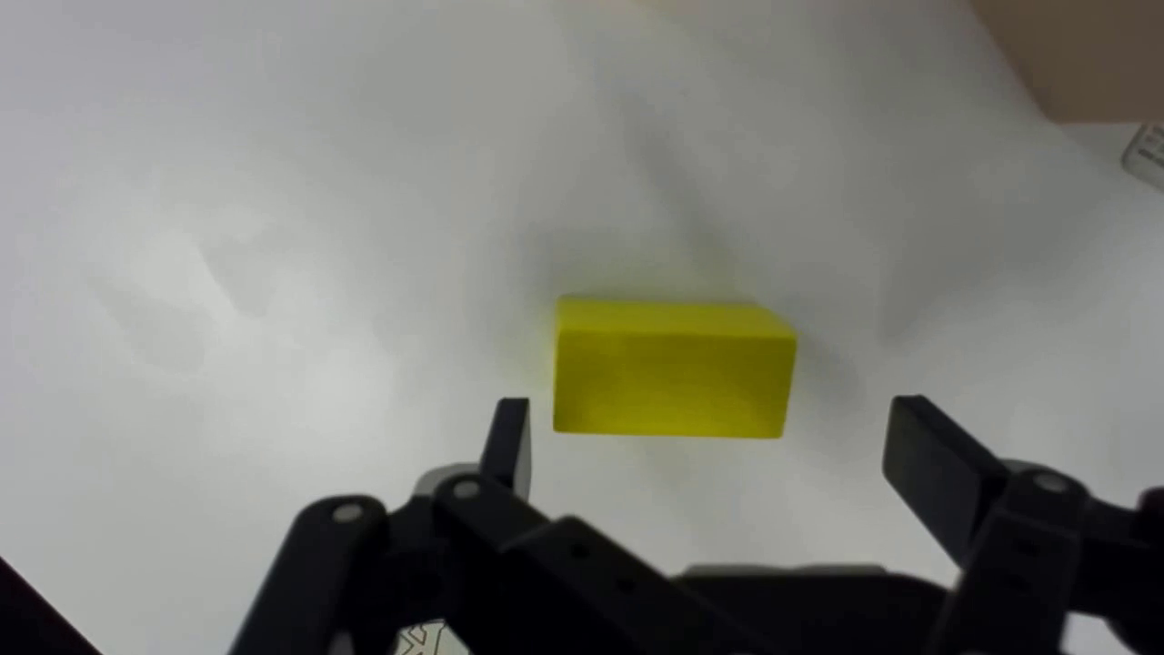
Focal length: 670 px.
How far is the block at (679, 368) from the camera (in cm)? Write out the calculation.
Actual span ≈ 5.9 cm
Opposite edges: (554, 364), (792, 373)
Span in the image = √((792 − 554)² + (373 − 364)²) = 238 px
Depth = focal length × actual span / span in the image = 670 × 5.9 / 238 = 16.6 cm
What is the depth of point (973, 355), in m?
0.198
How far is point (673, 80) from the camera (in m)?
0.172
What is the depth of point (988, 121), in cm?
17.9
